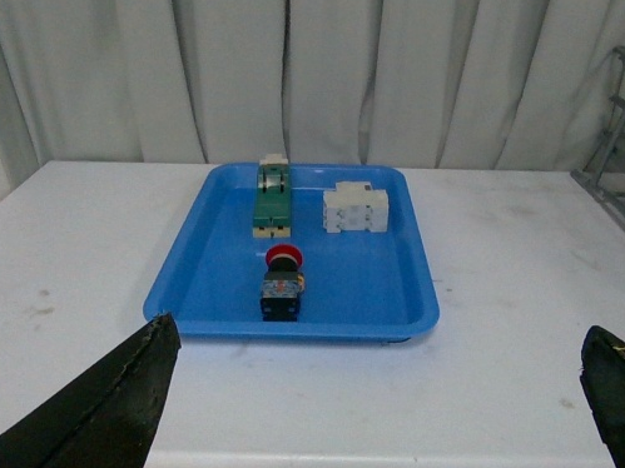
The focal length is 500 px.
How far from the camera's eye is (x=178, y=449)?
0.365 metres

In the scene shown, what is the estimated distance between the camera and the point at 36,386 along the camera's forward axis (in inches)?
16.12

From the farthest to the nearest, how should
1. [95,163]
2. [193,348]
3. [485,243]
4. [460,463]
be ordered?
[95,163], [485,243], [193,348], [460,463]

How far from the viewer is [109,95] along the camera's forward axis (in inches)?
27.18

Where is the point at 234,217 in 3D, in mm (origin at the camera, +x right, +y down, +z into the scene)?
(-99, -22, 643)

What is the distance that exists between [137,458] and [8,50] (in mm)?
731

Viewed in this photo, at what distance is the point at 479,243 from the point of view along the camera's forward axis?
0.595 metres

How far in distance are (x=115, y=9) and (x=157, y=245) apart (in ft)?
1.006

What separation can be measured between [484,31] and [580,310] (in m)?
0.355

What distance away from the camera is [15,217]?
63.5 centimetres

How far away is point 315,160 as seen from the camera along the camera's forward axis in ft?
2.358

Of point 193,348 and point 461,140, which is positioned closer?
point 193,348

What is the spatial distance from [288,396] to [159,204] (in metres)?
0.362

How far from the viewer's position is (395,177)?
2.217 ft

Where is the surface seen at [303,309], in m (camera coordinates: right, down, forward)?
(-0.008, 0.074, 0.491)

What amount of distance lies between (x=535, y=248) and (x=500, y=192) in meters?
0.149

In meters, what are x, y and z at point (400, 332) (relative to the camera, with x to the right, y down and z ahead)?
(0.076, 0.085, 0.433)

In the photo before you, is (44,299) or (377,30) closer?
(44,299)

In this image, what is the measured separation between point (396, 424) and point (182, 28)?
1.741ft

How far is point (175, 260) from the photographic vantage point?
1.660 ft

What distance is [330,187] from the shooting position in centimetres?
70.9

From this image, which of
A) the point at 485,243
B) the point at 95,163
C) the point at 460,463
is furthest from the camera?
the point at 95,163
